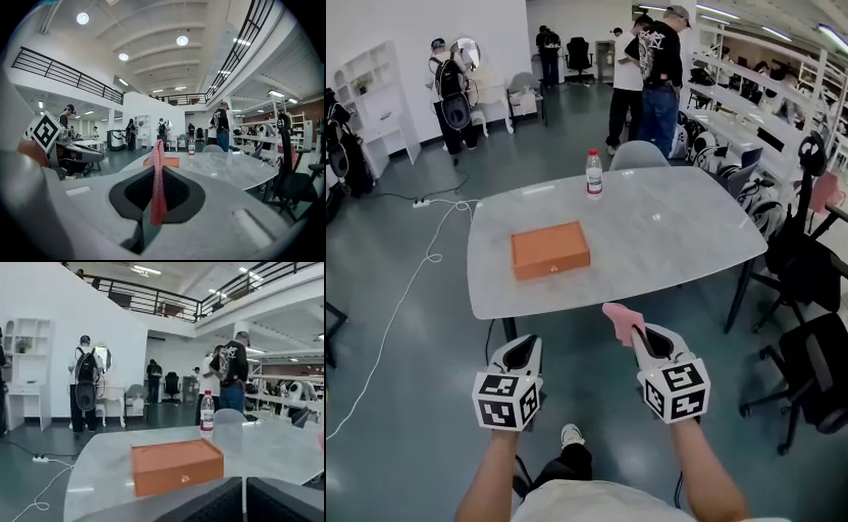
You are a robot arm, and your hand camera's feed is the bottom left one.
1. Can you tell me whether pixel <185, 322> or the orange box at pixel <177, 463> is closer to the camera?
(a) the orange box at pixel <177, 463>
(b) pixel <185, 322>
(a) the orange box at pixel <177, 463>
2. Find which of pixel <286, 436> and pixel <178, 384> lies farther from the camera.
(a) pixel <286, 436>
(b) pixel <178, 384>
(b) pixel <178, 384>
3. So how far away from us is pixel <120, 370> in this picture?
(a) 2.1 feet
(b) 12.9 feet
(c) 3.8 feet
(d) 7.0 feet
(b) 12.9 feet
